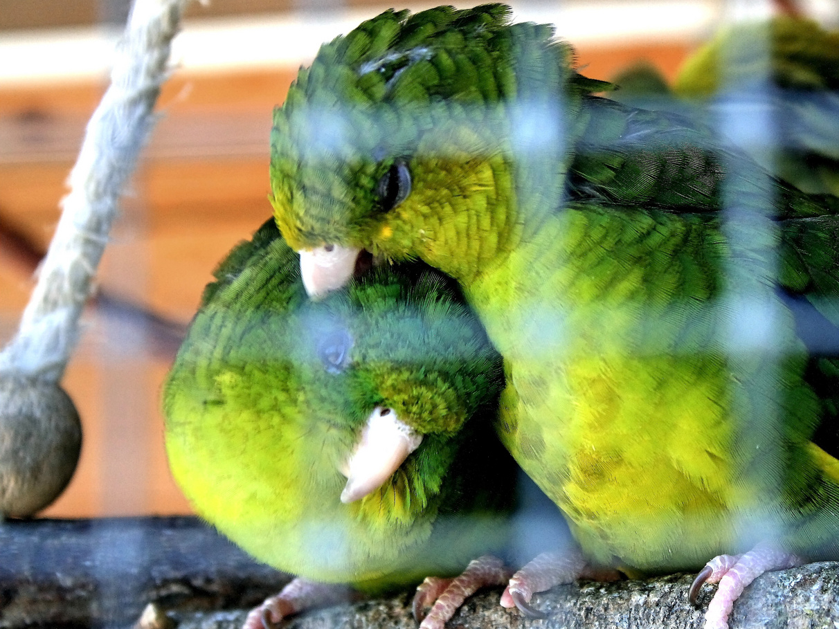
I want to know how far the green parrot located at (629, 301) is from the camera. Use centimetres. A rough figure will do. It's 22 centimetres away.
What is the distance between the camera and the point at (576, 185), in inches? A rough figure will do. I'd estimate 9 inches.
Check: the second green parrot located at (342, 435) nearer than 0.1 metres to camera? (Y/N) N
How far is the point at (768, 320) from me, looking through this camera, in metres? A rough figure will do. It's 0.23 metres away.
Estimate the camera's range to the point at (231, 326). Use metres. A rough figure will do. I'd say 0.24 metres.
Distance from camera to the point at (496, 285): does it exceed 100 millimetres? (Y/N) Y
